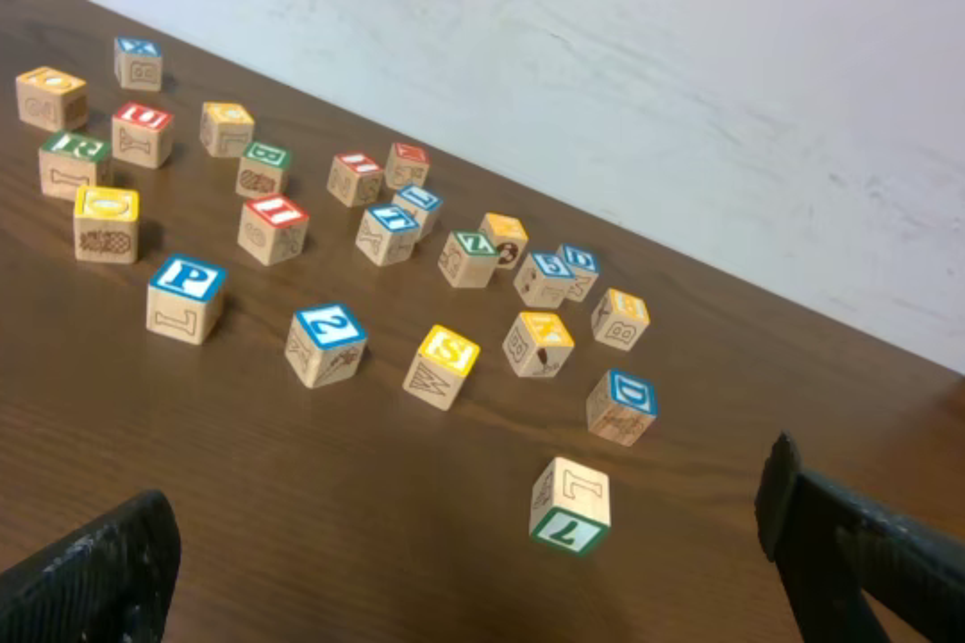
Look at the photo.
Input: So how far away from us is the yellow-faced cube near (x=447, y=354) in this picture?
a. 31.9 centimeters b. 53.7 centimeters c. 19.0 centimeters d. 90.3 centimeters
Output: a
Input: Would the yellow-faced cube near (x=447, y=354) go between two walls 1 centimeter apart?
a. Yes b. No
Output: b
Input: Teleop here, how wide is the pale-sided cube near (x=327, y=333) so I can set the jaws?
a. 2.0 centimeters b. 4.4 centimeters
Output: b
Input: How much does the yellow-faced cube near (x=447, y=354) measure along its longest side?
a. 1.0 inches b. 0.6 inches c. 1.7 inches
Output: c
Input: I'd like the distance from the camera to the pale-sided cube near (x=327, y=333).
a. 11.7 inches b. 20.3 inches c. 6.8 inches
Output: a
